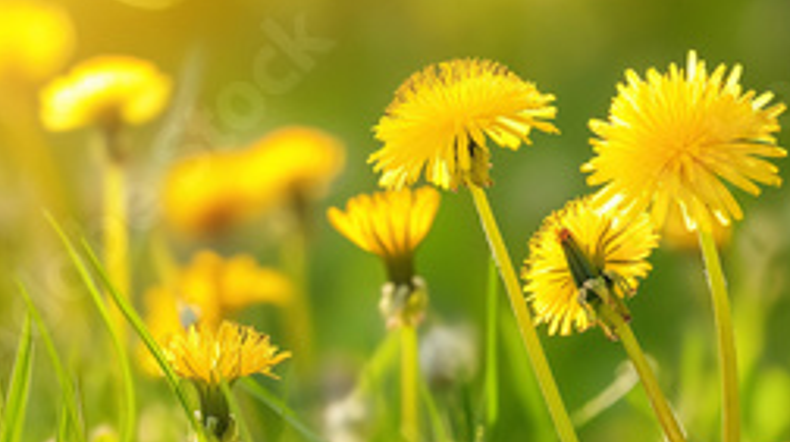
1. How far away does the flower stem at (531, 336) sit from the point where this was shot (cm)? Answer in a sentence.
The flower stem at (531, 336) sits about 49.0 cm away.
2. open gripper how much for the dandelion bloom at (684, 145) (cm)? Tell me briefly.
Probably around 3.9 cm.
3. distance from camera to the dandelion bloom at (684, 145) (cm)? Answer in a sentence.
Its depth is about 46.0 cm.
